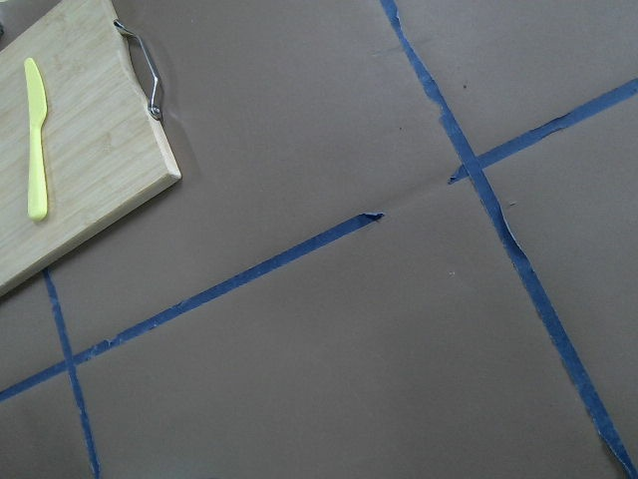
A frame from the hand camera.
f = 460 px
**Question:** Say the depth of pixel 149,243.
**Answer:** Estimated at 0.417m.

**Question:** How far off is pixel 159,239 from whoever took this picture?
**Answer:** It's roughly 0.414m from the lens.

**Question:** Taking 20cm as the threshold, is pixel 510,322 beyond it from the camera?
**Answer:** yes

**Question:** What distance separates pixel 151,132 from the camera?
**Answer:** Roughly 0.411m from the viewpoint.

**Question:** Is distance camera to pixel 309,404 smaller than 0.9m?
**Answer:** yes

